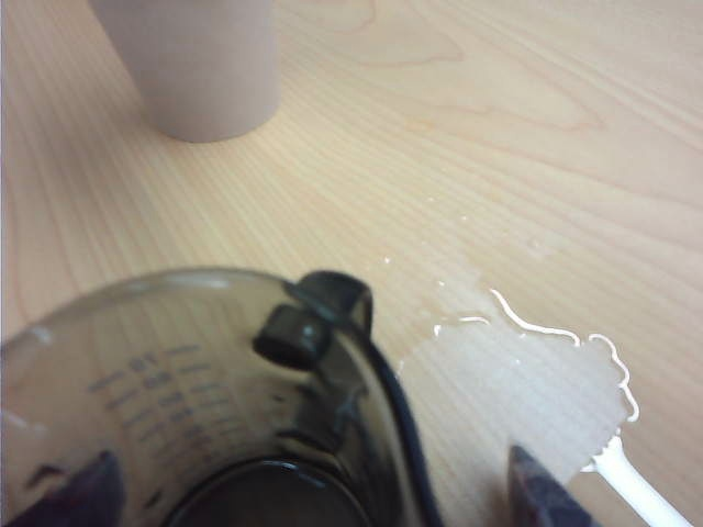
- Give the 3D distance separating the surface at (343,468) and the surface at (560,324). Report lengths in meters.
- Roughly 0.068 meters in a straight line.
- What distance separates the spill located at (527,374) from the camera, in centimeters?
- About 12.1 centimeters.
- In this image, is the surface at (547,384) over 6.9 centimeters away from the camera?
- yes
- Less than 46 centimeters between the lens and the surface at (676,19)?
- yes
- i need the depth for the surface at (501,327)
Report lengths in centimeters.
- Roughly 13.0 centimeters.
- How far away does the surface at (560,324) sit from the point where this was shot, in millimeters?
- I'd say 129 millimeters.
